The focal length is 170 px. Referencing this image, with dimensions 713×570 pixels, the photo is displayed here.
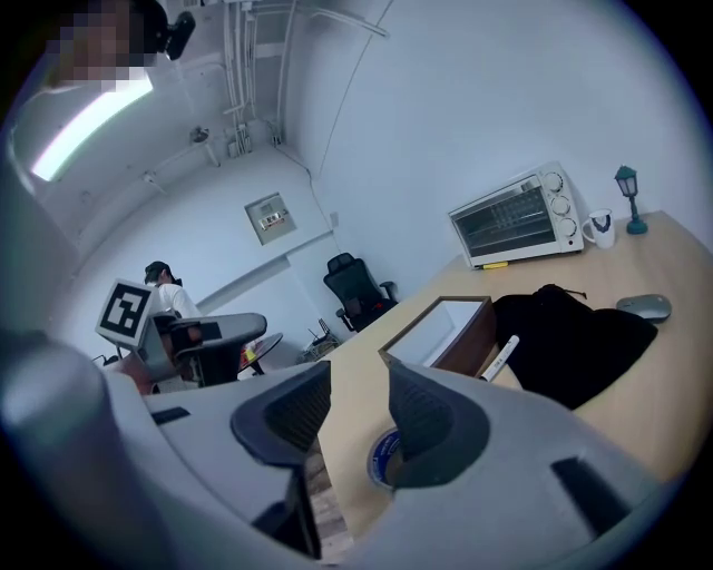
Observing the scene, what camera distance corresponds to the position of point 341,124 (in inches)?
41.44

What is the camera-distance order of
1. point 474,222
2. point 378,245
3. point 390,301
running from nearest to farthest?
point 474,222 → point 378,245 → point 390,301

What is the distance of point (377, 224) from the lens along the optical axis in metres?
1.403

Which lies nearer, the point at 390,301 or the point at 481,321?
the point at 481,321

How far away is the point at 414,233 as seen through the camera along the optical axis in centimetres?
110.6

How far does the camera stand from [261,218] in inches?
71.35

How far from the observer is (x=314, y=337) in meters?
1.975

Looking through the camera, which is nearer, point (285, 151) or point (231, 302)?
point (231, 302)

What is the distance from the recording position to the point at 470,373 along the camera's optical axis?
0.743 ft

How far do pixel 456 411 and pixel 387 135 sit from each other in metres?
1.228

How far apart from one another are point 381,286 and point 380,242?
52.4 cm

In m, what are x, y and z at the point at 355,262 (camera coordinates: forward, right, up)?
(1.945, -0.012, 0.208)

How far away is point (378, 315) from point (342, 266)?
0.700 metres

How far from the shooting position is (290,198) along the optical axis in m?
1.922

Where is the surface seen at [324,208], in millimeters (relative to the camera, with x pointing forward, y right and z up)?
(1997, -406, 899)

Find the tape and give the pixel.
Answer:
(384, 458)

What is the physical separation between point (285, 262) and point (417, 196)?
161.8 centimetres

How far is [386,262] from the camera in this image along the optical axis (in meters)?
1.595
